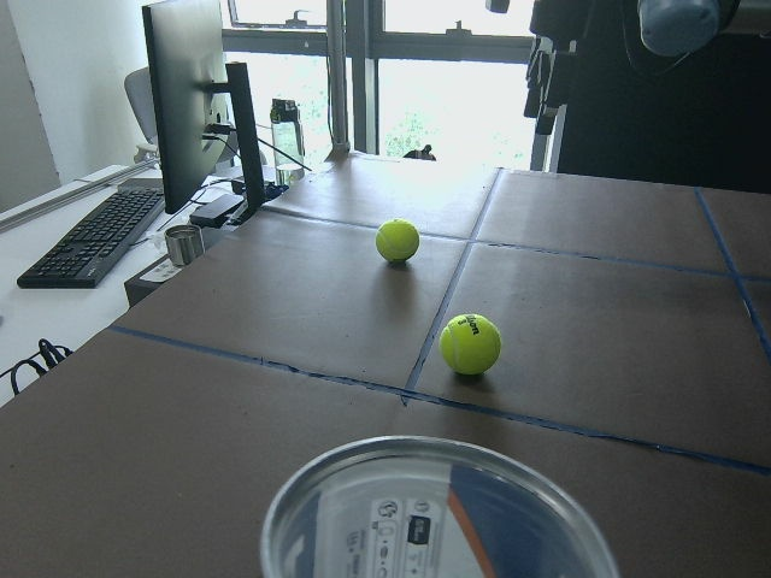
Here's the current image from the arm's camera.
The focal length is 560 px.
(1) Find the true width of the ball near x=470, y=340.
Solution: 0.065 m
